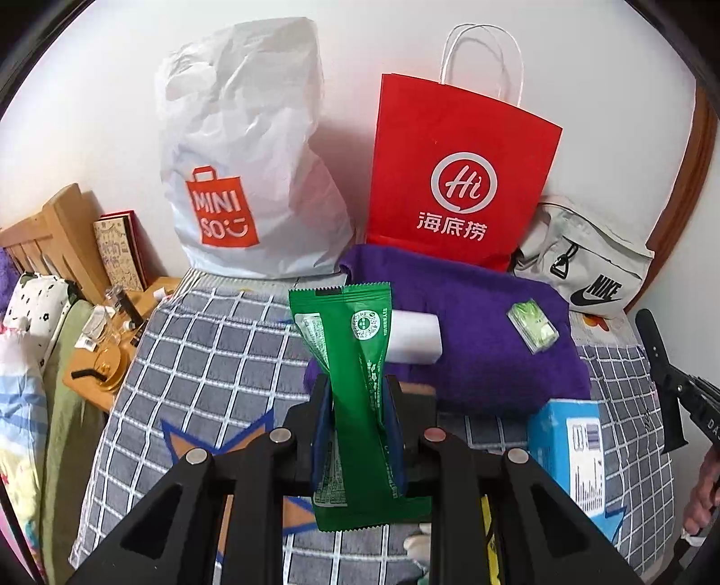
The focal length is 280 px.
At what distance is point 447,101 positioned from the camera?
22.2 centimetres

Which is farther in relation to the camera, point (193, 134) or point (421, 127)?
point (421, 127)

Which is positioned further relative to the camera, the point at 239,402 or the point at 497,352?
the point at 497,352

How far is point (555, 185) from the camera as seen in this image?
0.36 meters

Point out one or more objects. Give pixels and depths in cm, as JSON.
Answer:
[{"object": "light blue carton", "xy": [572, 450], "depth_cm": 18.7}, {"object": "red haidilao paper bag", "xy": [459, 180], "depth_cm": 29.1}, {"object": "green snack packet", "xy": [360, 387], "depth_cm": 10.9}, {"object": "white miniso plastic bag", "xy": [252, 180], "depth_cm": 23.0}, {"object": "purple towel", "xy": [486, 351], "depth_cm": 32.5}, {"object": "grey checked blanket", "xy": [198, 360], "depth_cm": 28.5}]

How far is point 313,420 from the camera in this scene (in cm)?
8.4

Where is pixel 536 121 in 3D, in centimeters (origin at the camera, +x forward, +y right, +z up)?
(21.2, 21.0, 22.3)

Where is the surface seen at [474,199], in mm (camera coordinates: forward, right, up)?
(306, 150, 143)

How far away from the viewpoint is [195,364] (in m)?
0.28

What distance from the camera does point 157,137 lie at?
0.34m

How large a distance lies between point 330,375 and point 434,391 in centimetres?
14.7

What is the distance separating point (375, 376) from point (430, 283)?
293 mm

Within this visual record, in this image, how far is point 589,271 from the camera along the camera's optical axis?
32.9 cm

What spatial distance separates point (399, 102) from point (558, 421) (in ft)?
1.23

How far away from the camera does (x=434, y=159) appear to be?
278 mm

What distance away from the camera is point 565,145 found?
0.997 feet

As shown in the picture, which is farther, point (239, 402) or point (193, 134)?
point (239, 402)

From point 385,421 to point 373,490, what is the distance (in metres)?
0.03
